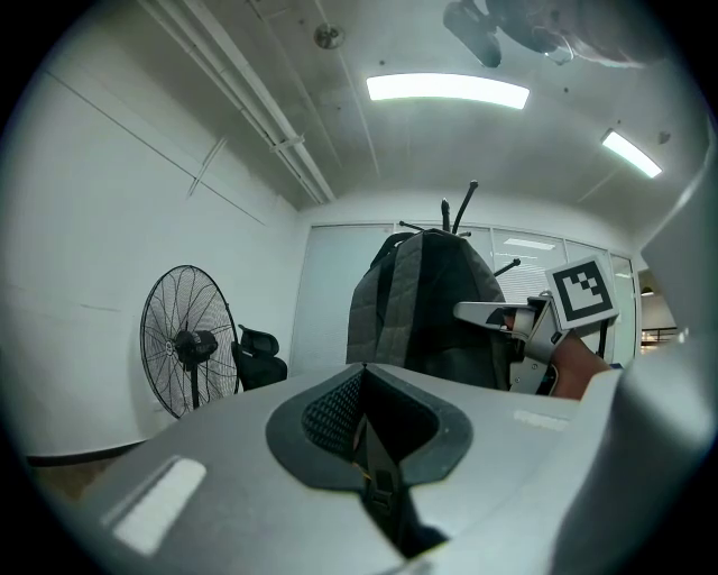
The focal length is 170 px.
In this image, which is closer: the point at x=475, y=335 or the point at x=282, y=312? the point at x=475, y=335
What is the distance between the camera and the point at x=321, y=252? Round it. Say it as you would aloud. one hundred ninety-nine centimetres
Along the viewing direction, how far away is the point at x=396, y=395? Round it. Say it as you would aloud. seven centimetres
